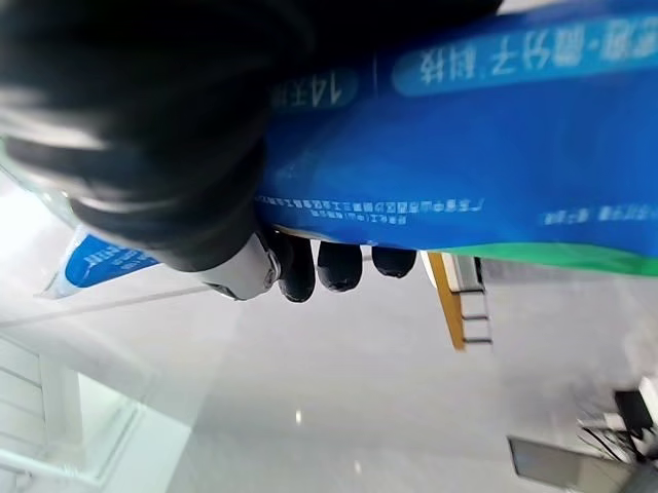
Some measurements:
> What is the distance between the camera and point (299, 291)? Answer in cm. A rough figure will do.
~14 centimetres
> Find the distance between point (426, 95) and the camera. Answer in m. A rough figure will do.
~0.07 metres
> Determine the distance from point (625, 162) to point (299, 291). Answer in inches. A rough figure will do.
~4 inches
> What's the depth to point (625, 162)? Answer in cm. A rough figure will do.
~6 centimetres
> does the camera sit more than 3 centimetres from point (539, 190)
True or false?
True
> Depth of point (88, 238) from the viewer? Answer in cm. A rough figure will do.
~12 centimetres
